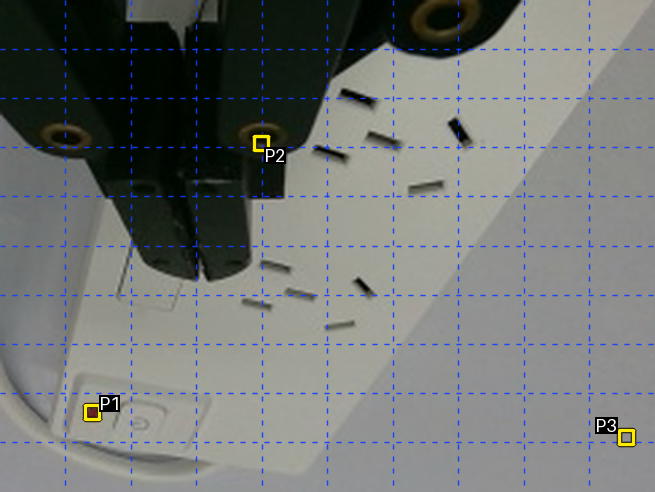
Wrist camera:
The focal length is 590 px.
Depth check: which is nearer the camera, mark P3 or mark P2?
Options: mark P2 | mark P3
mark P2
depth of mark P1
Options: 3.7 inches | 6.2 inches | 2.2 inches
6.2 inches
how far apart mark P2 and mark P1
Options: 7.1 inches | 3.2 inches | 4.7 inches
4.7 inches
